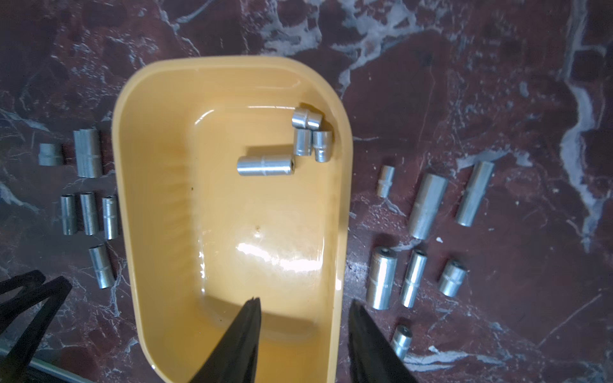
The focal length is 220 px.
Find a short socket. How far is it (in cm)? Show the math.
Position in the image: (454, 273)
Edges: (444, 294), (459, 262)
Span in the image = sqrt((459 - 444)^2 + (294 - 262)^2) = 35 px
Actual span: about 2.7 cm
Distance = focal length * actual span / span in the image = 220 * 2.7 / 35 = 17.0 cm
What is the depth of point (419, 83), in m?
0.164
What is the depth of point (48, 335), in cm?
32.0
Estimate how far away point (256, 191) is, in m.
0.204
